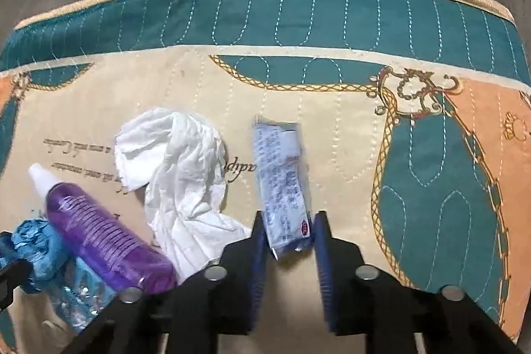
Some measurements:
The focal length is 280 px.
Query: With only leftward moves allowed in the camera's view, which of the silver-white foil packet at (278, 166) or the white tissue should be moved to close the gap between them?
Result: the silver-white foil packet
Query: In the camera view, does sliding the white tissue toward the silver-white foil packet at (278, 166) mean moving it right or left?
Result: right
